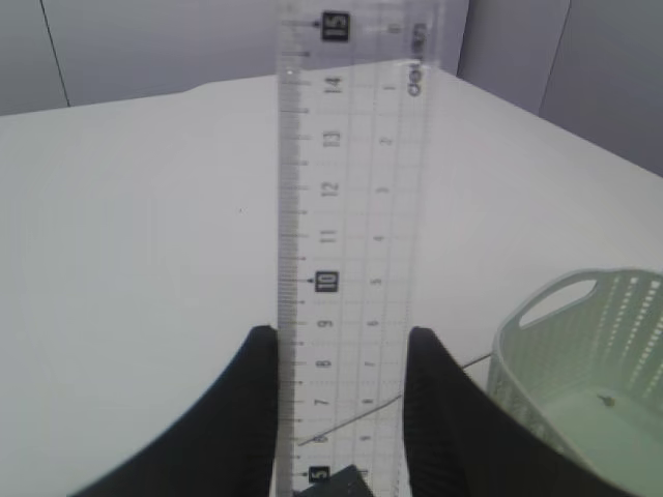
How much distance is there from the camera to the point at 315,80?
0.10 metres

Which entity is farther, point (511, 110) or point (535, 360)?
point (511, 110)

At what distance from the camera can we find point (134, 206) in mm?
511

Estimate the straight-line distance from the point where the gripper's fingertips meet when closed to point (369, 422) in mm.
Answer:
16

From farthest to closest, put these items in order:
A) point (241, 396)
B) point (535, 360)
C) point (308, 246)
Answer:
point (535, 360), point (308, 246), point (241, 396)

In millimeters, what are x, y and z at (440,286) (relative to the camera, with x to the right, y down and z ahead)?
(92, 47, 435)

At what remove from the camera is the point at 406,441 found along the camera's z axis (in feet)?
0.35

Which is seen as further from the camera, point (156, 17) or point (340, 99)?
point (156, 17)

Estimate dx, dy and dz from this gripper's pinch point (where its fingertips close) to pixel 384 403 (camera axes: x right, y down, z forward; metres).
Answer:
(0.010, 0.009, 0.002)

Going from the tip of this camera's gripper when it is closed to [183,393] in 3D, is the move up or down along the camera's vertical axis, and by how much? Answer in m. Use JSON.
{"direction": "down", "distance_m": 0.074}

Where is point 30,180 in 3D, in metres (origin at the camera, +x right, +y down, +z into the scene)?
(-0.318, -0.053, 0.541)

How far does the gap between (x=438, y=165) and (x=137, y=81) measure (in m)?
0.51

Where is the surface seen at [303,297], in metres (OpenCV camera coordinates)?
(-0.007, 0.015, 0.112)

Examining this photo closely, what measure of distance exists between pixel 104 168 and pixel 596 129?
84.4 centimetres

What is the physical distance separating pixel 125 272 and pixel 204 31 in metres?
0.54

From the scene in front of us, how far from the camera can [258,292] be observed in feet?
1.37

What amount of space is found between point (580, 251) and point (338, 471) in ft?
1.43

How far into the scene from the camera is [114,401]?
1.076 ft

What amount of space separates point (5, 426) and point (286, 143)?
30.7cm

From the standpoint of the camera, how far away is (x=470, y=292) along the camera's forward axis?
43.1cm

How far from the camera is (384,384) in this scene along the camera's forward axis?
0.396 ft

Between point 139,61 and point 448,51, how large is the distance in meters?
0.65

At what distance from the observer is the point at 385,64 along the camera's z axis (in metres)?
0.11

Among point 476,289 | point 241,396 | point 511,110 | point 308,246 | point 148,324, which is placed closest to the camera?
point 241,396

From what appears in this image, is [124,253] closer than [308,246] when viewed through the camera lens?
No

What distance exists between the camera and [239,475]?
71mm

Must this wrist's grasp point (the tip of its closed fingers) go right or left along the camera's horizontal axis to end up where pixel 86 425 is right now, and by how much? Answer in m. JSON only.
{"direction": "left", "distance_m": 0.152}
